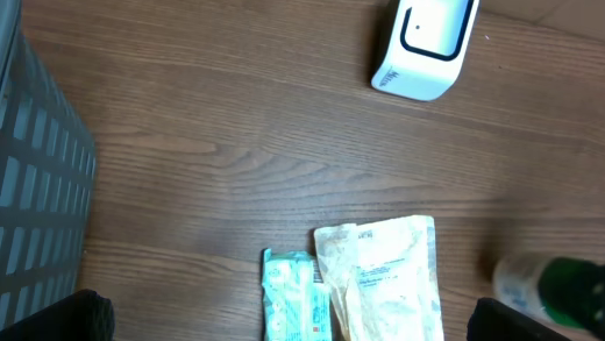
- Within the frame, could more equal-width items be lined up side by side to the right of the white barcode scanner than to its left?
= no
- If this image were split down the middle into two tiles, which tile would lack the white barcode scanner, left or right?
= left
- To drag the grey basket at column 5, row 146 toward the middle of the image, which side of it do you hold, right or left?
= right
